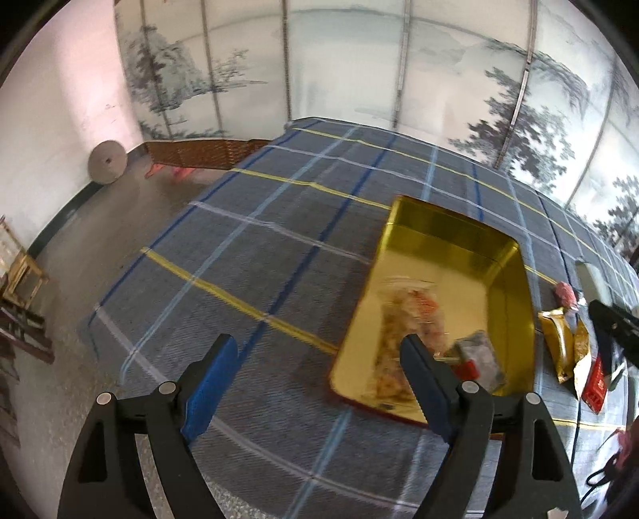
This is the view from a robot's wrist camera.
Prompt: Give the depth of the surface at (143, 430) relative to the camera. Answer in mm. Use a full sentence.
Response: From the viewpoint of this photo, the surface at (143, 430) is 54 millimeters away.

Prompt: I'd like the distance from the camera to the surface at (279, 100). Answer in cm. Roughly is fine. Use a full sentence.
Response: The surface at (279, 100) lies at roughly 96 centimeters from the camera.

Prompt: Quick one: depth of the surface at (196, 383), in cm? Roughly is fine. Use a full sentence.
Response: From the lens, the surface at (196, 383) is about 7 centimeters away.

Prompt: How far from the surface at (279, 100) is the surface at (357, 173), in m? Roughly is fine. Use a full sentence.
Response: A string stretched from the surface at (357, 173) to the surface at (279, 100) would measure 0.90 meters.

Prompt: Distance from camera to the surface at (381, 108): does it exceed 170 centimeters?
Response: no

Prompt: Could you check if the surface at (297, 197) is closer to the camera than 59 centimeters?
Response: yes

